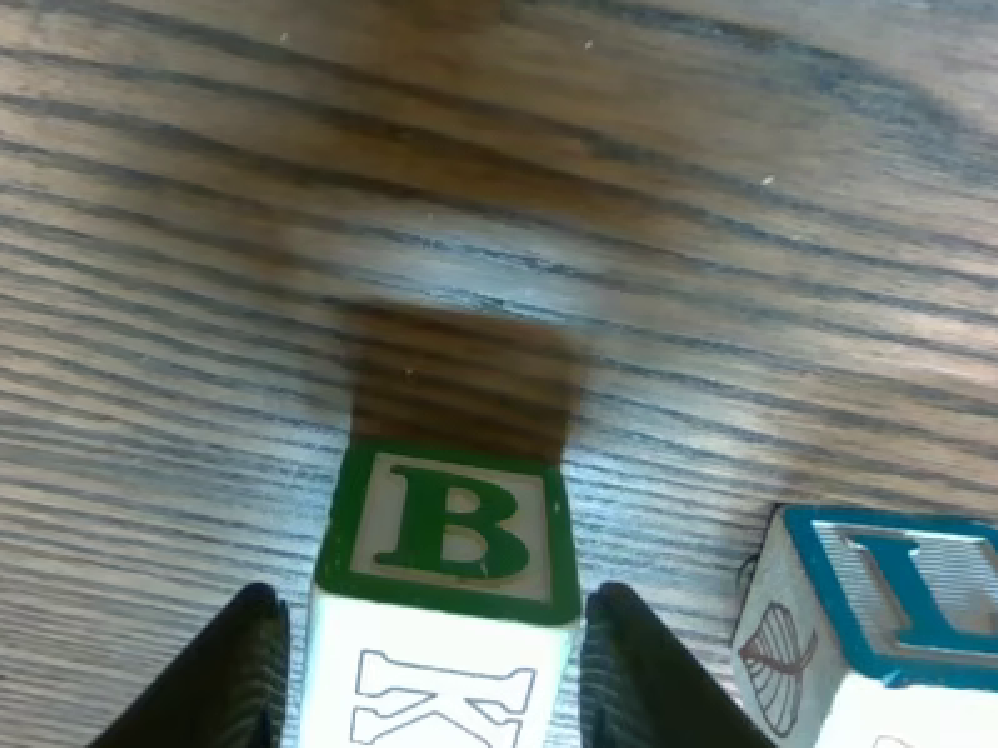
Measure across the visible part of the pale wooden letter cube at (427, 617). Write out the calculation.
Actual size ~ 2.7 cm
Edge pixels: (310, 600), (570, 638)
Apparent size = sqrt((570 - 310)**2 + (638 - 600)**2) = 263 px
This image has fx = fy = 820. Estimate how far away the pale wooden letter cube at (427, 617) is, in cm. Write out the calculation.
Depth = focal length * actual size / apparent size = 820 * 2.7 / 263 = 8.4 cm
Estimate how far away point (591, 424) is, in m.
0.11
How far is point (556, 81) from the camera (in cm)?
8.9
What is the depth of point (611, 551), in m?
0.12
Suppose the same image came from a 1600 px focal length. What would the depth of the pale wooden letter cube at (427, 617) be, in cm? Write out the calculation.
Depth = focal length * actual size / apparent size = 1600 * 2.7 / 263 = 16.4 cm
